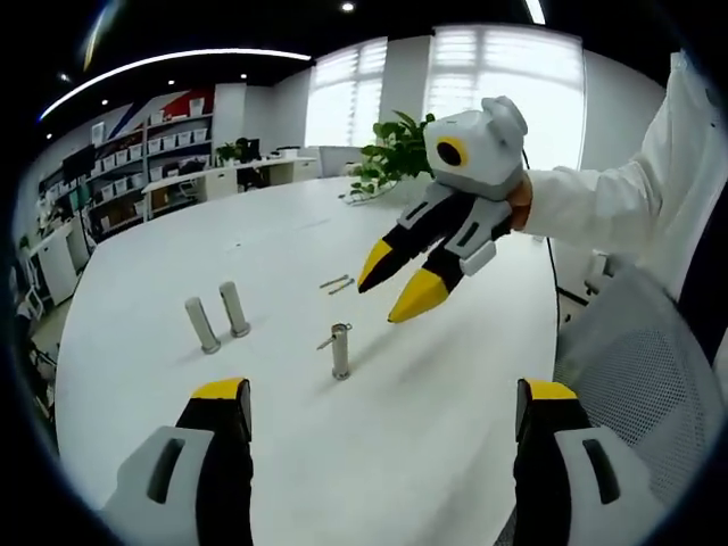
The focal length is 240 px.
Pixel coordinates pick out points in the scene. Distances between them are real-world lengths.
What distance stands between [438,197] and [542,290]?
0.359 m

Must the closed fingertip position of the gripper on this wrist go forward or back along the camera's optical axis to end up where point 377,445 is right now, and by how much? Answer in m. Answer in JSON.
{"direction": "forward", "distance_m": 0.048}

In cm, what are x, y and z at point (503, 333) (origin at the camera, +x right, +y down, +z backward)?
(17.2, 7.8, -29.7)

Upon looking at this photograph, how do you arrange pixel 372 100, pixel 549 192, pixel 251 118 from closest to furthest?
pixel 549 192 → pixel 372 100 → pixel 251 118

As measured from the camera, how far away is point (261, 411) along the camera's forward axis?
0.570 feet

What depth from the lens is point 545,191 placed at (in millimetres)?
184

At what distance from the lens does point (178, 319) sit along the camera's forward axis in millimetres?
243

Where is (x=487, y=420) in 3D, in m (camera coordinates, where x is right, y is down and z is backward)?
(0.104, 0.138, -0.186)

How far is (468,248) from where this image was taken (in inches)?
6.85

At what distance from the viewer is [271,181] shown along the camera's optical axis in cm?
322.7

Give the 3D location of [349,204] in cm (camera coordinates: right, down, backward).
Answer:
(-10.2, -24.9, -78.9)

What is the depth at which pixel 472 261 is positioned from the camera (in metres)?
0.173

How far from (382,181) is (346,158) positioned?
3.483 feet

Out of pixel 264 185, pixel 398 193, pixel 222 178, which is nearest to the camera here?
pixel 398 193

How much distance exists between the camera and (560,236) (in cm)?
20.3

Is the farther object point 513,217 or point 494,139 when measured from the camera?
point 513,217

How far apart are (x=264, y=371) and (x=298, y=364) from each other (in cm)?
3.8

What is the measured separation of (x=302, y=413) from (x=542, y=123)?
8.683 feet

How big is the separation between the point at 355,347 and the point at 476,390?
14.0 centimetres

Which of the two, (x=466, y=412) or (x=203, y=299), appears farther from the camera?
(x=203, y=299)

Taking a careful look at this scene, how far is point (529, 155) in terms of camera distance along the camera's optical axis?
1.768 metres

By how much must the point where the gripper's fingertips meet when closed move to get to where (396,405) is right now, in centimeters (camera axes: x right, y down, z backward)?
(1.2, 6.0, -8.5)

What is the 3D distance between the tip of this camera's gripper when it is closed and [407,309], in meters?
0.073

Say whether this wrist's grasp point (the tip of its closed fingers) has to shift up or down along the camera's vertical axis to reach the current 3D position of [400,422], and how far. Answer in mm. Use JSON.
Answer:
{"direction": "down", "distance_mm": 70}

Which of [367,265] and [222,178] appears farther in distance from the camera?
[222,178]

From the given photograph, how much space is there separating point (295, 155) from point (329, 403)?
384.9 centimetres

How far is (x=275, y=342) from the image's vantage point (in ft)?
0.815
